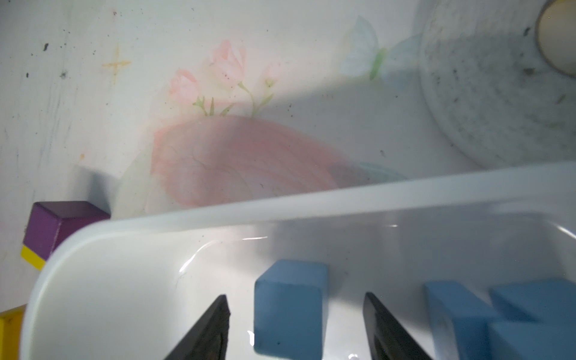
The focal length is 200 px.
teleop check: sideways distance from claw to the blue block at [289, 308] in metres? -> 0.001m to the left
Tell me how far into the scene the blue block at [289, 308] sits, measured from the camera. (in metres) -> 0.083m
